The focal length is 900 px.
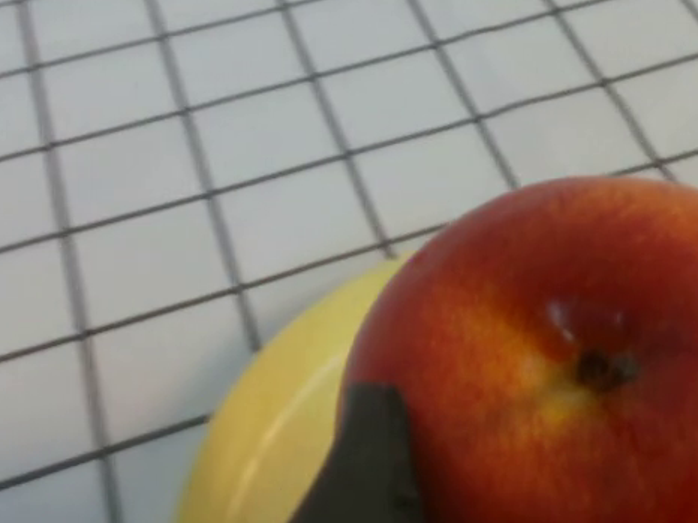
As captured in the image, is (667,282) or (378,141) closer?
(667,282)

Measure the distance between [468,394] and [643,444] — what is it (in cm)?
1.9

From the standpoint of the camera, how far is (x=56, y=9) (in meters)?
0.382

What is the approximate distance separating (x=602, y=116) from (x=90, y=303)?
192mm

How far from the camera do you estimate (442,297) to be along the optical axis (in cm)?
11.0

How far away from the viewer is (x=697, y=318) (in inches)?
3.80

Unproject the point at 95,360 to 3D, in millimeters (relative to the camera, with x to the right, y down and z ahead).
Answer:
(-80, 31, 283)

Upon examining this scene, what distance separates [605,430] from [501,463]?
0.036 ft

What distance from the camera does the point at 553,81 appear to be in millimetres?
341

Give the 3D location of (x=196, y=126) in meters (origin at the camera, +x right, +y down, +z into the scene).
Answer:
(-0.057, -0.051, 0.340)

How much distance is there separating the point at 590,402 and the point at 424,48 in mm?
278

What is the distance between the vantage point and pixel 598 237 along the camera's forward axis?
0.346 ft

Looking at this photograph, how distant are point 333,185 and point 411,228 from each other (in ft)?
0.110

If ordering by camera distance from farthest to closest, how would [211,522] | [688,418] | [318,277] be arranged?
[318,277] > [211,522] > [688,418]

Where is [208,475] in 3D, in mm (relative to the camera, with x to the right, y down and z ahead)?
(-39, 60, 251)

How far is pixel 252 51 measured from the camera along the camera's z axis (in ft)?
1.183

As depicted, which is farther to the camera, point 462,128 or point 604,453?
point 462,128

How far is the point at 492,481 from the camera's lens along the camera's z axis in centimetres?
9.5

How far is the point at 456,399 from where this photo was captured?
0.101 meters

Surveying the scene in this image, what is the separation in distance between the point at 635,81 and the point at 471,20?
0.069 meters

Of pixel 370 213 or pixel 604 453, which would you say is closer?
pixel 604 453

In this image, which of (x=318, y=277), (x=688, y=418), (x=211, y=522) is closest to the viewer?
(x=688, y=418)

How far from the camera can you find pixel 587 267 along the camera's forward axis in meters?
0.104
